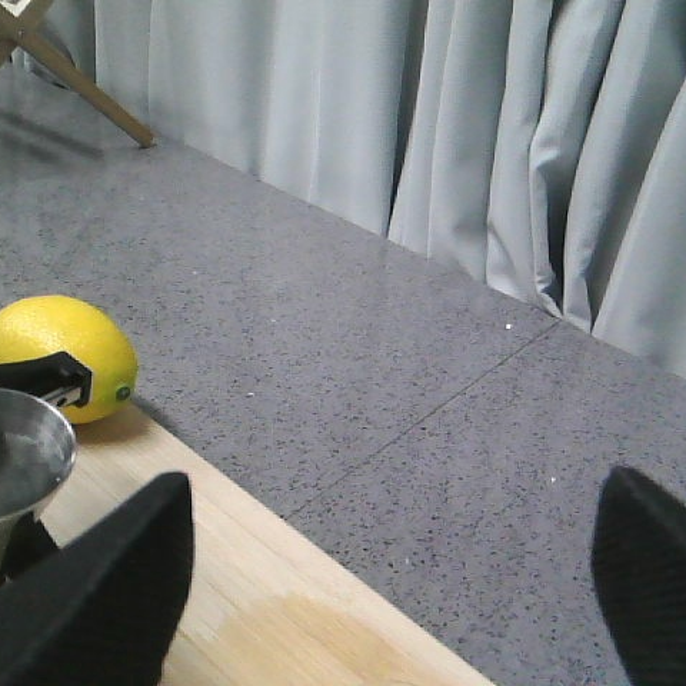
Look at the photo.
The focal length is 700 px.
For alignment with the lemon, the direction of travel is left.
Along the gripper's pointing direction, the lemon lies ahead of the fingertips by 23.7 centimetres.
